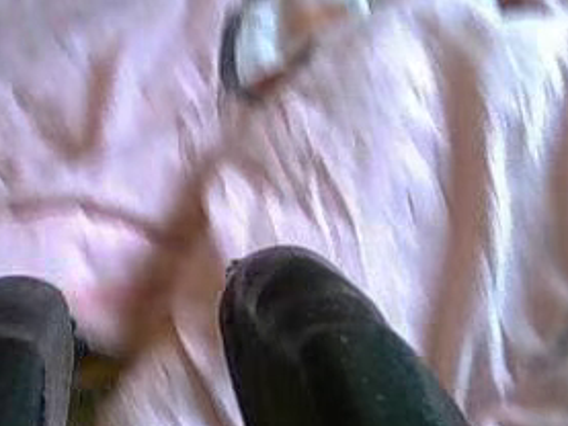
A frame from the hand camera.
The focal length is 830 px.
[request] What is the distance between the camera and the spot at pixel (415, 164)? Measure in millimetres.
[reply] The camera is 327mm from the spot at pixel (415, 164).
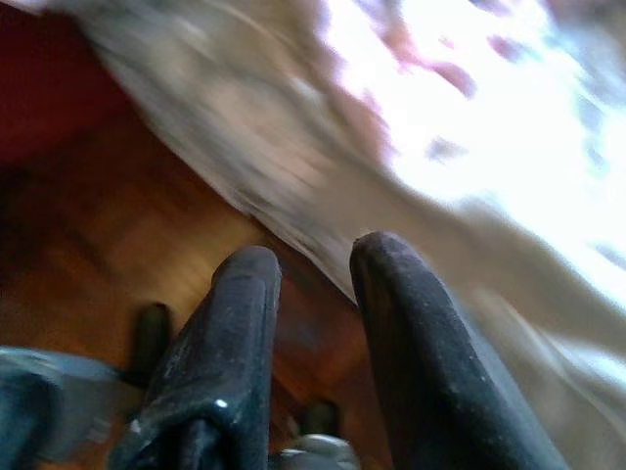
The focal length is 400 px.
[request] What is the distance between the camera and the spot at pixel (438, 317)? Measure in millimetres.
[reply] The camera is 62mm from the spot at pixel (438, 317).
